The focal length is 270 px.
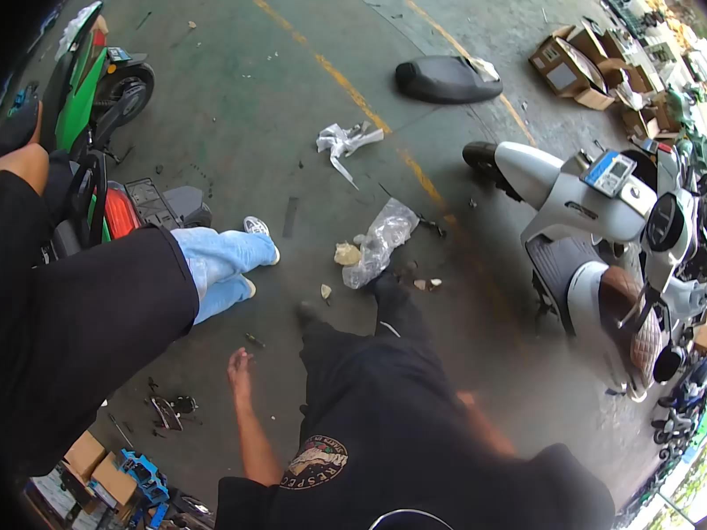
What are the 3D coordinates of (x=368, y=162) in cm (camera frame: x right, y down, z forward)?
(6.8, -51.9, 131.0)

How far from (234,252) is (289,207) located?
1.771 feet

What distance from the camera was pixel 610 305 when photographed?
753 mm

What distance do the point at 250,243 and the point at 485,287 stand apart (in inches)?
49.29

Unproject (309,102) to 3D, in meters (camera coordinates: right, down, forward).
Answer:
(-0.250, -0.857, 1.235)

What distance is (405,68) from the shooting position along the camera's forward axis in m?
1.178

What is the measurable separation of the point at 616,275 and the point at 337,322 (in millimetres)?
1276

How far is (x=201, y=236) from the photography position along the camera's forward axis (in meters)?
0.650

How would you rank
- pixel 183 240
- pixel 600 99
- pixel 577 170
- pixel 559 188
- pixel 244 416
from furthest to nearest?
pixel 600 99
pixel 559 188
pixel 577 170
pixel 183 240
pixel 244 416

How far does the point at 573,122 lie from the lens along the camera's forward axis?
4.293 ft

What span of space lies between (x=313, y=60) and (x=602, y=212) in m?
1.566

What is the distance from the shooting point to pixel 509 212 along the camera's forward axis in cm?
129.4

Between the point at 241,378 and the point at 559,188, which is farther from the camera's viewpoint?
the point at 559,188

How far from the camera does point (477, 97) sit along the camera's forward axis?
1240 mm

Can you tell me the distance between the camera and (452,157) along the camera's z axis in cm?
128.5

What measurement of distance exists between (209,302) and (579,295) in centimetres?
162.8

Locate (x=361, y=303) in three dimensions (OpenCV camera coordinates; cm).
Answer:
(3.9, 18.7, 132.6)

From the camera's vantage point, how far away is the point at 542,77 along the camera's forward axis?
1.266m

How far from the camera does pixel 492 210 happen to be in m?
1.331

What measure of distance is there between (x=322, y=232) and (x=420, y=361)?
95.1 centimetres

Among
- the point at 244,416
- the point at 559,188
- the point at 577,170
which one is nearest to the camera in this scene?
the point at 244,416

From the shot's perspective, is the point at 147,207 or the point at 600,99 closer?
the point at 147,207
